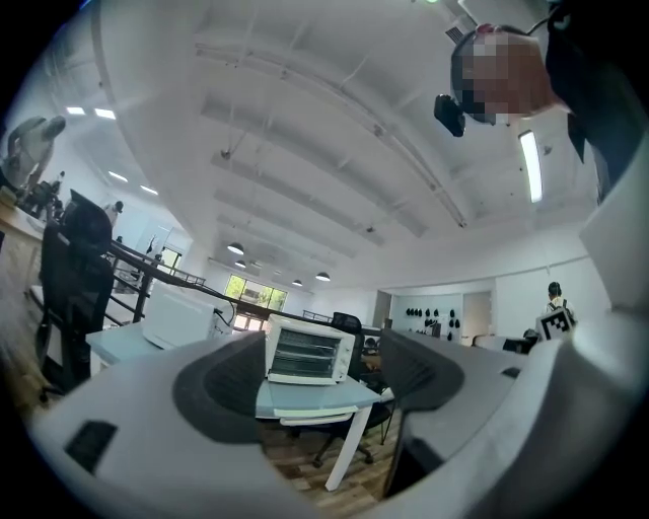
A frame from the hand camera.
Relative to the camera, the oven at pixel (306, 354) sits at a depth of 0.64 m.
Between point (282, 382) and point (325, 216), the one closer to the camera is point (282, 382).
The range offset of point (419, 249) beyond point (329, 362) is 3.06 m.
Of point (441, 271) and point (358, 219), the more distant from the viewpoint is point (358, 219).
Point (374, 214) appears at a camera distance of 3.64 m.
